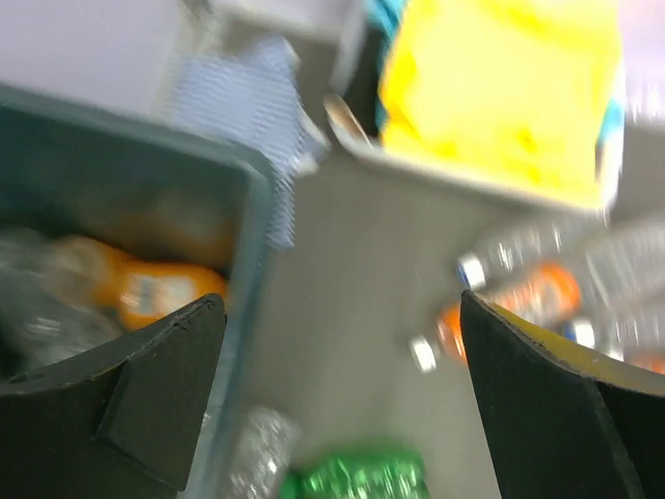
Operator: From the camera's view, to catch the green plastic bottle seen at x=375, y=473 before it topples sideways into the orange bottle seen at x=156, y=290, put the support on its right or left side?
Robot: left
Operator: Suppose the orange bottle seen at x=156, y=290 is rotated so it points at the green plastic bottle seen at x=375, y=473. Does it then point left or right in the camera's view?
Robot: right
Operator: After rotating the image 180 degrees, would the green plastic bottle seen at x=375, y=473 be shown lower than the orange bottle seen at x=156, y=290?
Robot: no
